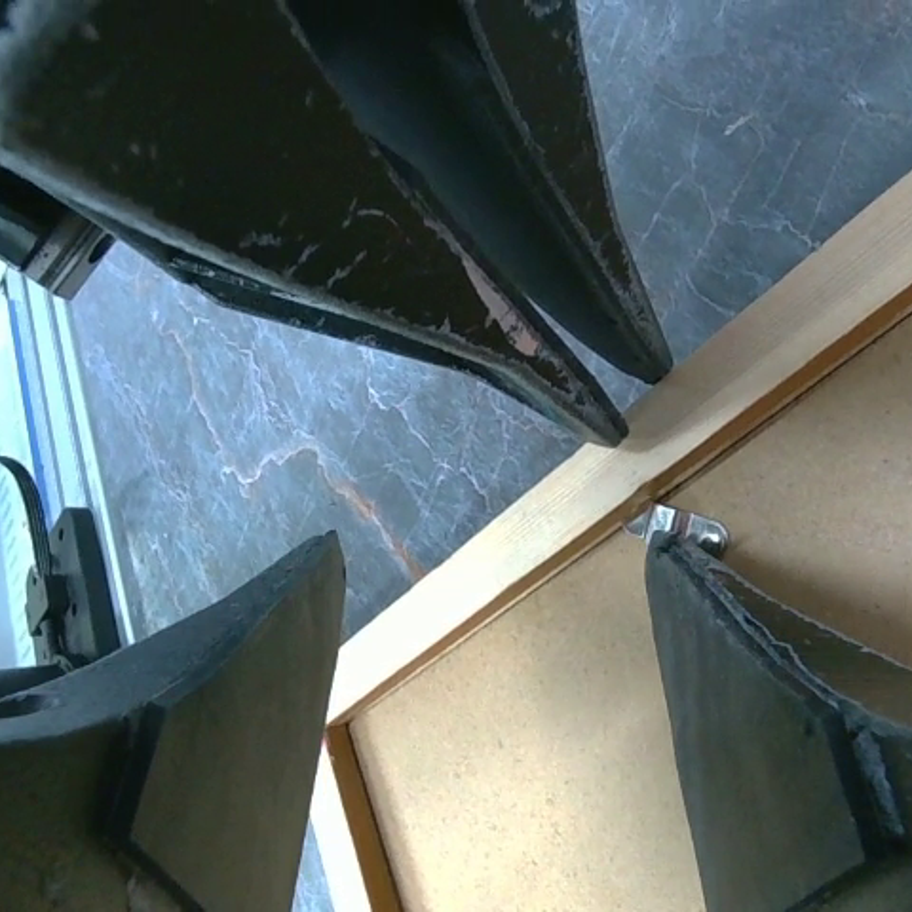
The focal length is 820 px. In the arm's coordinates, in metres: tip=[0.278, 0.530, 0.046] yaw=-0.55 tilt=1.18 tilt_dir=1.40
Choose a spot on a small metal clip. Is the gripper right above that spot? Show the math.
Small metal clip: pixel (662, 521)
Where the gripper would land: (554, 553)
Error right in the picture ≈ 0.022 m
Error up in the picture ≈ 0.005 m
Picture right, in the arm's axes = (cos(yaw), sin(yaw)) = (cos(-0.55), sin(-0.55)) = (0.853, -0.523)
Picture up, in the arm's axes = (-sin(yaw), cos(yaw)) = (0.523, 0.853)
Move = error right · picture right + error up · picture up = 0.022 · (0.853, -0.523) + 0.005 · (0.523, 0.853) = (0.021, -0.007) m
Goal = tip + move = (0.278, 0.530) + (0.021, -0.007) = (0.299, 0.523) m
Length of the move = √(0.021² + (-0.007)²) = 0.022 m
Lined up (within 0.02 m)? 0.022 ≥ 0.02, so no
